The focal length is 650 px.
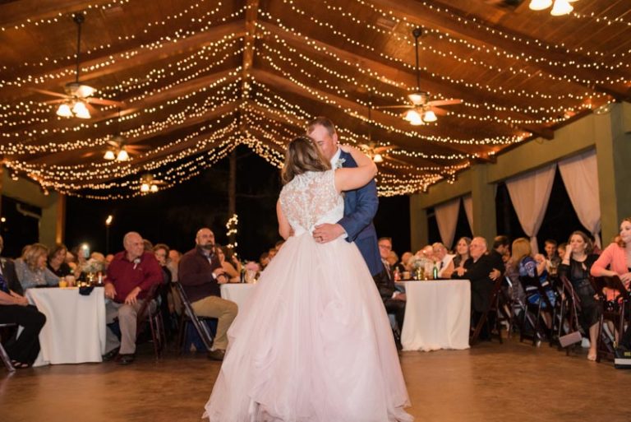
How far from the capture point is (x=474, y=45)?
8.10 m

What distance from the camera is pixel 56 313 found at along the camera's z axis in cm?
590

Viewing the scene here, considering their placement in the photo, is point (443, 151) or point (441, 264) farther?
point (443, 151)

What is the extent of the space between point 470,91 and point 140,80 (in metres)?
4.97

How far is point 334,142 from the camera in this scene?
3.28 m

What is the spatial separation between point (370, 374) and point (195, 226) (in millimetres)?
17014

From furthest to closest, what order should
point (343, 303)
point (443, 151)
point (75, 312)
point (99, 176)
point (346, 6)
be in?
point (99, 176) > point (443, 151) > point (346, 6) > point (75, 312) > point (343, 303)

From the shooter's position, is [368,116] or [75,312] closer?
[75,312]

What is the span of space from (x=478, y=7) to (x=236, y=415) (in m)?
5.80

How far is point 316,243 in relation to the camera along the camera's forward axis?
119 inches

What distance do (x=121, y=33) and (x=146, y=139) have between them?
5744 millimetres

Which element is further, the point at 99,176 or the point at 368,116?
the point at 99,176

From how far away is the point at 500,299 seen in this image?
789 cm

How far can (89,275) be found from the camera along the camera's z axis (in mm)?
6453

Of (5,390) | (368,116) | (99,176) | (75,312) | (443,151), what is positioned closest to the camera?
(5,390)

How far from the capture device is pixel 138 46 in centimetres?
877

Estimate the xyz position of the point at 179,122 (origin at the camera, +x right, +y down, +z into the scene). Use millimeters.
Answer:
(-2717, -1757, 13078)

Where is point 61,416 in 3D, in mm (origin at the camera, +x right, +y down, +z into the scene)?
(-1390, 1123, 3578)

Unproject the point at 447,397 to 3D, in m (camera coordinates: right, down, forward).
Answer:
(0.79, 1.12, 3.94)

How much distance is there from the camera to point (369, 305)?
2936mm

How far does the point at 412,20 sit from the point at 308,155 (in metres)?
5.01

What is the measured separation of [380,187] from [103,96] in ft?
28.3

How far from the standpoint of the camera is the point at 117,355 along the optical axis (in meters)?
5.95
